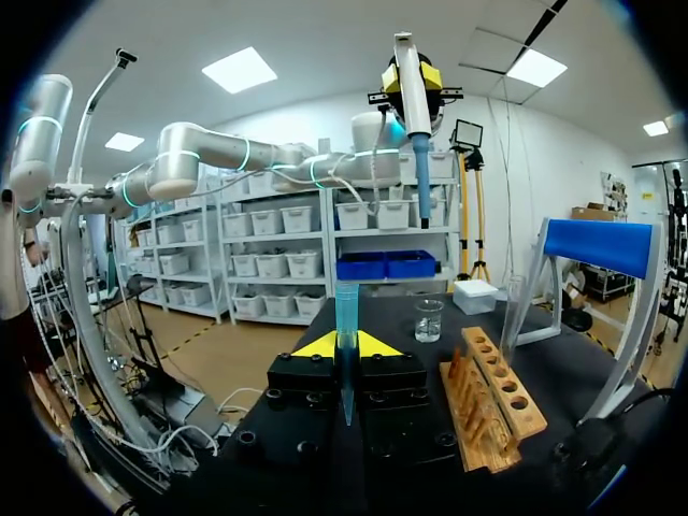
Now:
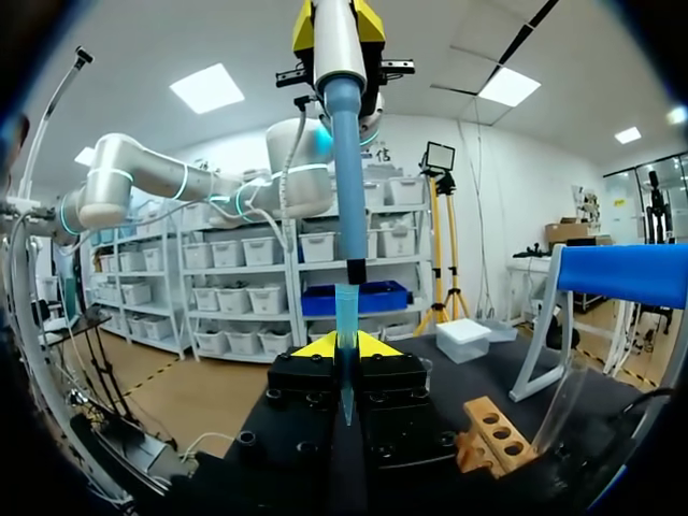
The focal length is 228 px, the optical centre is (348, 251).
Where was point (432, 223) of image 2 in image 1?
[461, 196]
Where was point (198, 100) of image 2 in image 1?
[231, 81]
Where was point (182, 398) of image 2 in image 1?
[218, 358]
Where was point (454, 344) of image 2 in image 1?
[466, 298]
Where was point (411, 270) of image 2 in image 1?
[440, 240]
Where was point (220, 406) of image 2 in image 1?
[255, 364]
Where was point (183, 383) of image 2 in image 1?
[219, 344]
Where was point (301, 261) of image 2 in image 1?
[337, 229]
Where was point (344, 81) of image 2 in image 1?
moved
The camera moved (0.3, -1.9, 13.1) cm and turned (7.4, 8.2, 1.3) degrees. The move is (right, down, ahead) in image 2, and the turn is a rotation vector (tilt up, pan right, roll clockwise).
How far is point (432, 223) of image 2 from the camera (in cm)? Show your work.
Match in image 1: (461, 196)
Lens distortion: too large to triangulate
Depth by eye ≈ 170.5 cm
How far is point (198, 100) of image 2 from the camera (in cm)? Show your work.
Match in image 1: (231, 81)
Lens distortion: too large to triangulate
Depth by eye ≈ 148.3 cm
